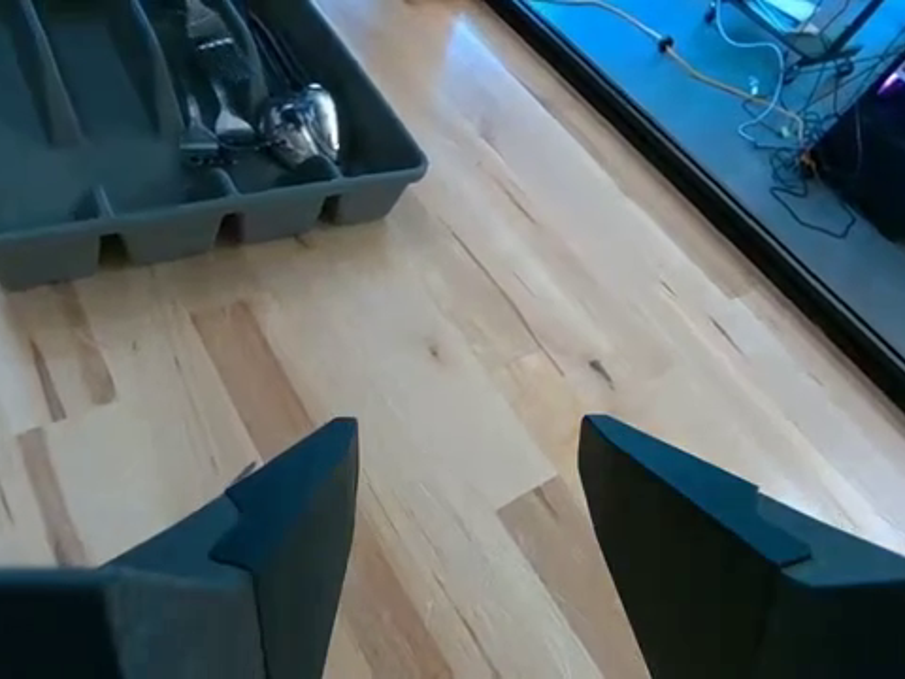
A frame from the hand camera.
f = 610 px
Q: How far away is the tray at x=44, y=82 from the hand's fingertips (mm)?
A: 397
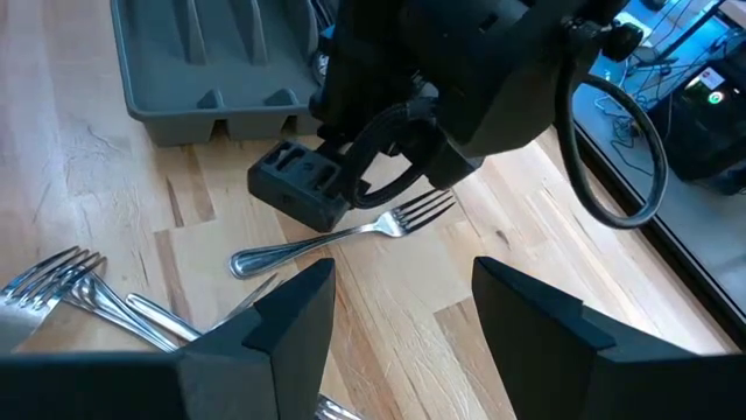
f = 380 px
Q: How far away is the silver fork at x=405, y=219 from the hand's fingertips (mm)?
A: 232
